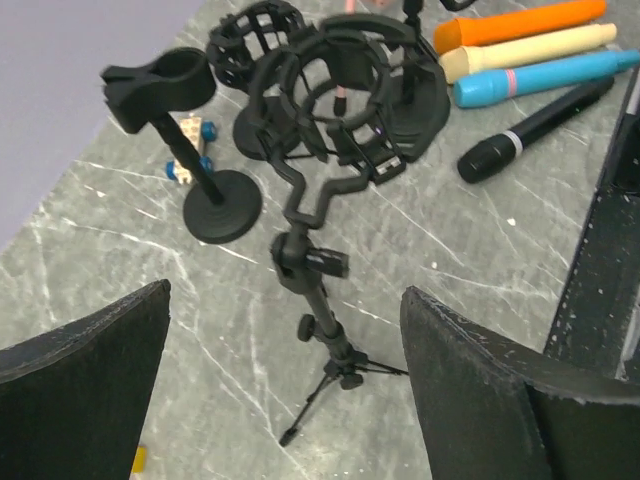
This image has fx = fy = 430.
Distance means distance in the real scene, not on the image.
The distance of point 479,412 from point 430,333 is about three centimetres.
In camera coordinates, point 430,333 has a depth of eleven centimetres.
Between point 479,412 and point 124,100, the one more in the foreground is point 479,412.
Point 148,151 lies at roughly sixty-five centimetres from the camera.
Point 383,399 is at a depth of forty-five centimetres.
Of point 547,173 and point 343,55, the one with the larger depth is point 547,173.
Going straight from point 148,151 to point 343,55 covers fifty-two centimetres.
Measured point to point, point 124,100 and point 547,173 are forty-eight centimetres apart.
